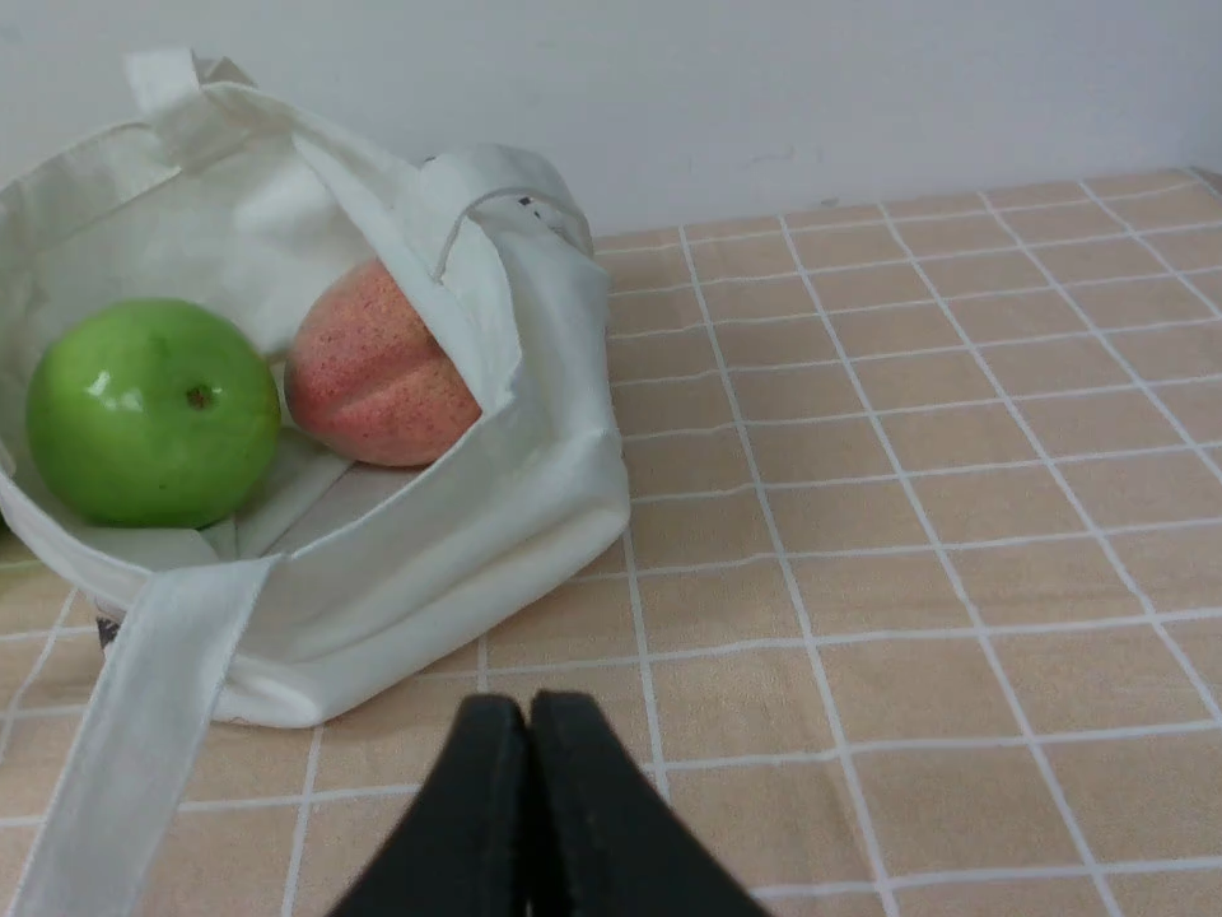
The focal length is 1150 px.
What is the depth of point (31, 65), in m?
0.546
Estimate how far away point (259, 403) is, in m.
0.385
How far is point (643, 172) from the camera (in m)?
0.576
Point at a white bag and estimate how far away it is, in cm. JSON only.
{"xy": [218, 205], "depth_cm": 44.2}
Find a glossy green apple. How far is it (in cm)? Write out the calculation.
Location: (150, 386)
Edges: (27, 413), (279, 413)
Size in the image = 279 - 27 = 252 px
True size ≈ 8.0 cm
Depth = focal length * true size / size in the image = 1150 * 8.0 / 252 = 36.5 cm
